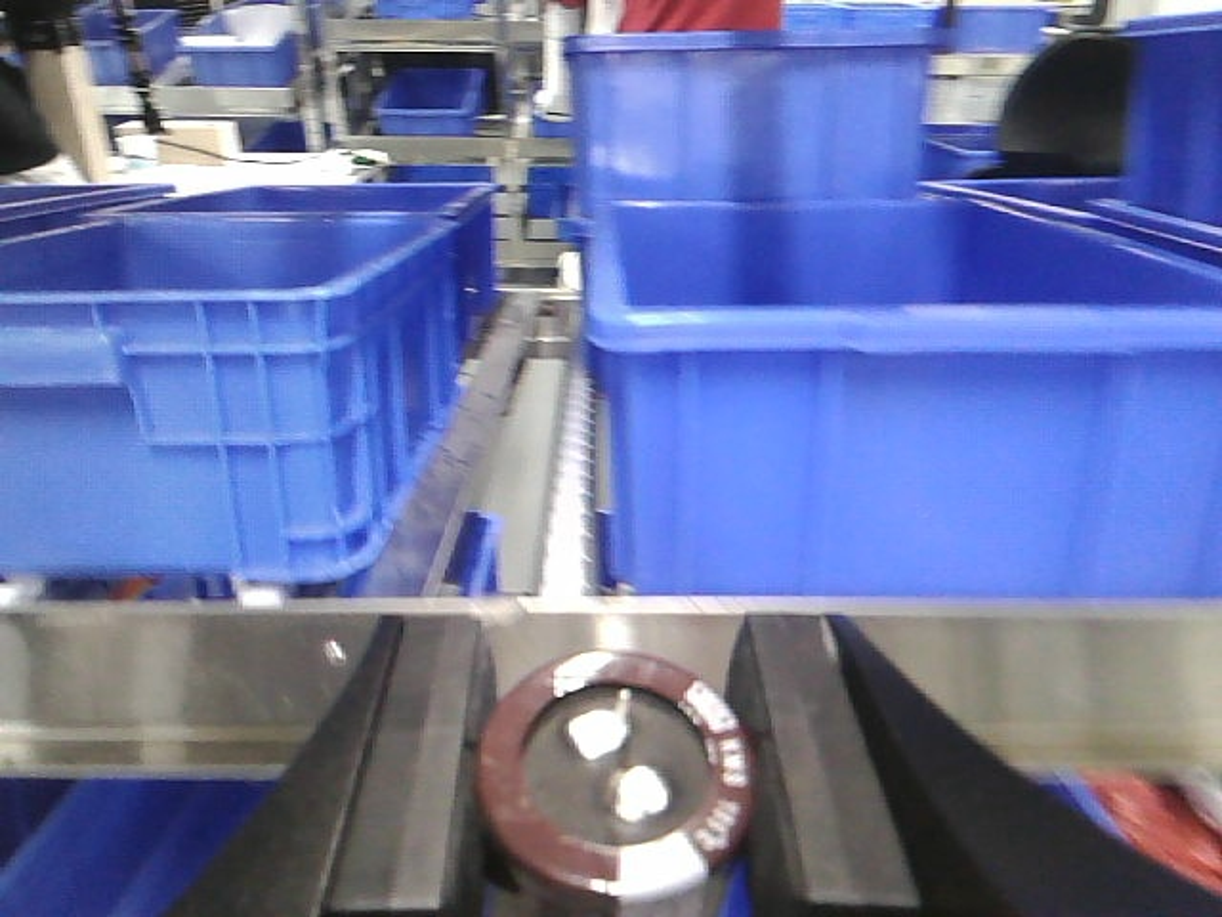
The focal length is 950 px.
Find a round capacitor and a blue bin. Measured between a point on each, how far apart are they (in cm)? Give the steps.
Round capacitor: at (617, 765), depth ≈ 9.4 cm
Blue bin: at (867, 402), depth ≈ 45.0 cm
Difference across the image ≈ 12.9 cm
Depth difference = 45.0 - 9.4 = 35.6 cm
Distance = √(difference across the image² + depth difference²) = √(12.9² + 35.6²) = 37.9 cm
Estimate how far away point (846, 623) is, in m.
0.109
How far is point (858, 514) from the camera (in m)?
0.475
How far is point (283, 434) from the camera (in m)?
0.499
